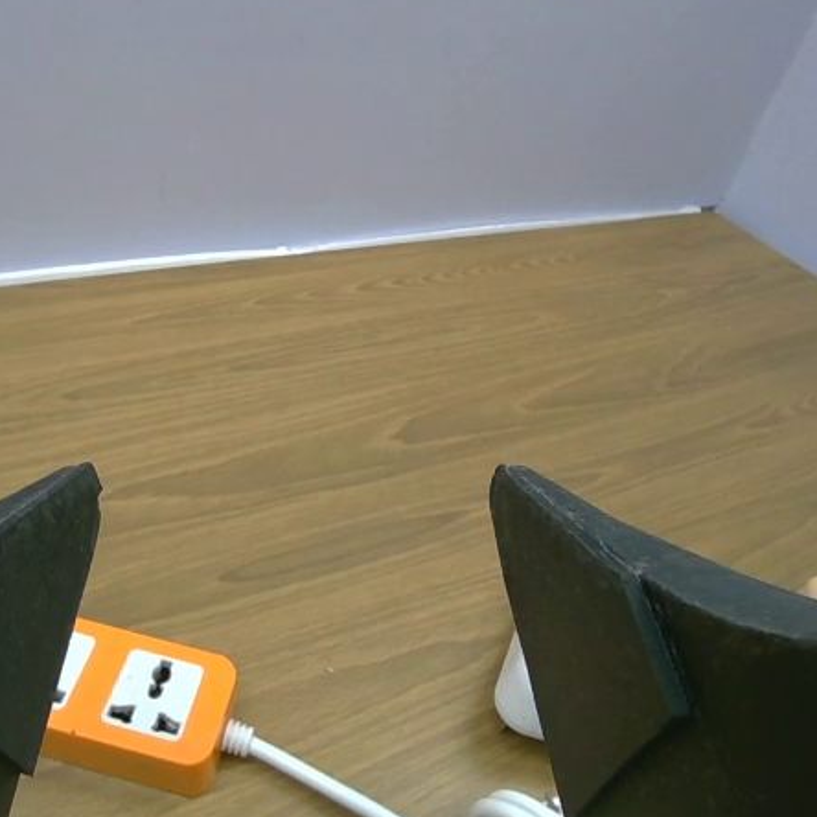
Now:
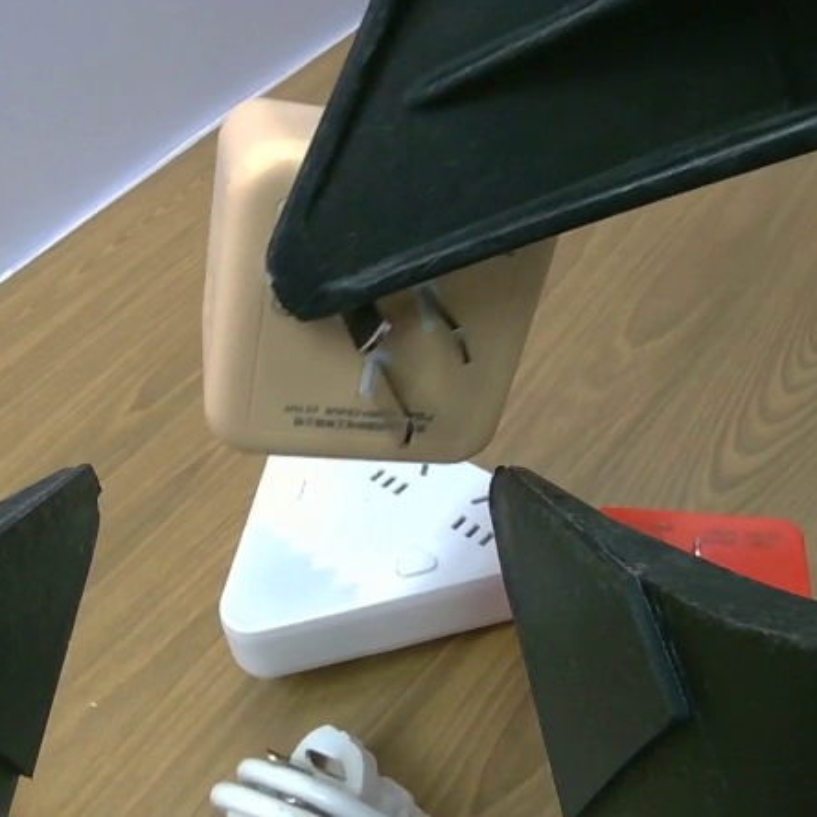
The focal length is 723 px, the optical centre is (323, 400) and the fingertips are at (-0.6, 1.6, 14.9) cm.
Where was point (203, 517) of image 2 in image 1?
[448, 564]
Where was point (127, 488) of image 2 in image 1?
[381, 503]
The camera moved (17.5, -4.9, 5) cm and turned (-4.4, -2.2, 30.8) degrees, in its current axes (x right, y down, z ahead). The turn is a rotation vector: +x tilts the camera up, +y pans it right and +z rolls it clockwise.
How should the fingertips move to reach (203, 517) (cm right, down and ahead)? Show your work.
Match in image 1: (448, 564)
Lens distortion: small
Corrected for the turn = (448, 564) rotated by (4.4, 2.2, -30.8) degrees = (526, 417)
Parallax in x = 526 - 203 = 323 px
Pixels from centre = 526 - 323 = 203 px
Depth = (focal length * move right - pixels from centre * move ahead) / parallax = (723 * 17.5 - 203 * 5) / 323 = (12652.5 - 1015) / 323 = 11637.5 / 323 = 36.0 cm
Right of the camera = (x - centre x) * depth / focal length = (203 - 323) * 36.0 / 723 = -6.0 cm
Down from the camera = (y - centre y) * depth / focal length = (517 - 400) * 36.0 / 723 = 5.8 cm
From the fingertips = (right, down, depth) - fingertips = (-6.0, 5.8, 36.0) - (-0.6, 1.6, 14.9) = (-5.4, 4.2, 21.1) cm
Is that point where the fingertips would close? no
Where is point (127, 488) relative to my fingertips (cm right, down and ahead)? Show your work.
Match in image 1: (381, 503)
Lens distortion: small
Corrected for the turn = (381, 503) rotated by (4.4, 2.2, -30.8) degrees = (437, 399)
Parallax in x = 437 - 127 = 310 px
Pixels from centre = 437 - 323 = 114 px
Depth = (focal length * move right - pixels from centre * move ahead) / parallax = (723 * 17.5 - 114 * 5) / 310 = (12652.5 - 570) / 310 = 12082.5 / 310 = 39.0 cm
Right of the camera = (x - centre x) * depth / focal length = (127 - 323) * 39.0 / 723 = -10.6 cm
Down from the camera = (y - centre y) * depth / focal length = (488 - 400) * 39.0 / 723 = 4.7 cm
From the fingertips = (right, down, depth) - fingertips = (-10.6, 4.7, 39.0) - (-0.6, 1.6, 14.9) = (-10.0, 3.1, 24.1) cm
Is that point where the fingertips would close? no
